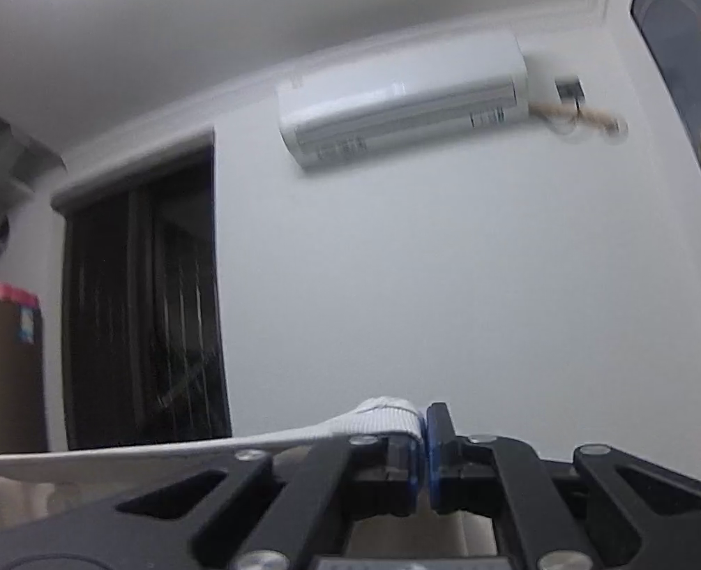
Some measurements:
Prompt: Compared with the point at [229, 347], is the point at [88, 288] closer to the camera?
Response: No.

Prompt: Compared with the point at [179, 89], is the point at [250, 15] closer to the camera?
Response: Yes.

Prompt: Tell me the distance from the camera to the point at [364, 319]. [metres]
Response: 1.60 meters.

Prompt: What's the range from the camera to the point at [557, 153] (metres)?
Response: 1.55 meters.

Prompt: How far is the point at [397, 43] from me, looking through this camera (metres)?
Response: 1.77 meters.

